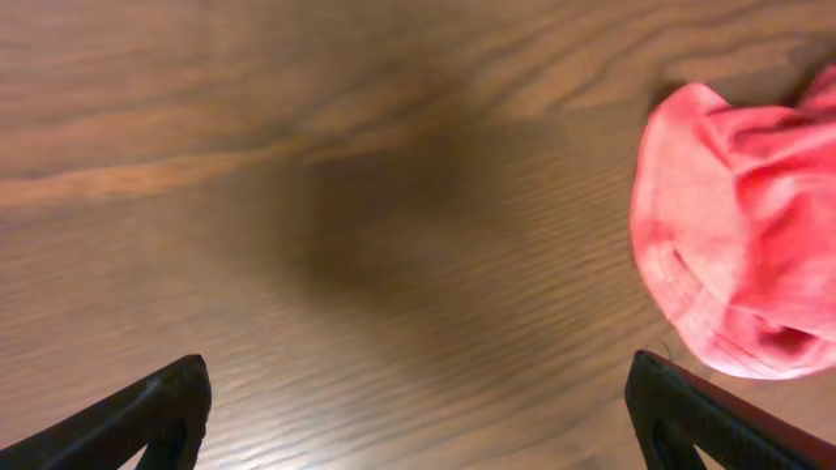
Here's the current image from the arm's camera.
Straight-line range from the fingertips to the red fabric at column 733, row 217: 24 cm.
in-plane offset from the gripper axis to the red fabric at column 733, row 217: Right 19 cm; down 2 cm.
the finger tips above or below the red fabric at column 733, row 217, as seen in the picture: Below.
